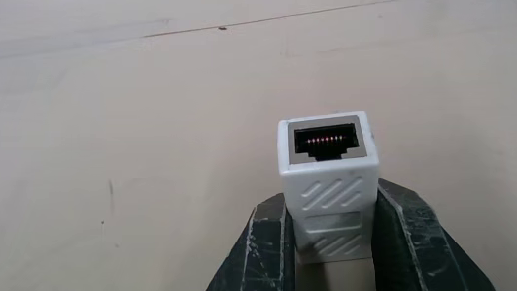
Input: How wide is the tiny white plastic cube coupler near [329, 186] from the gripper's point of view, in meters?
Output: ~0.020 meters
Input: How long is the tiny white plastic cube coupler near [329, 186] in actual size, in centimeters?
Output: ~3.6 centimeters
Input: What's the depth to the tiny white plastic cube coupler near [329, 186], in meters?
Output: ~0.082 meters
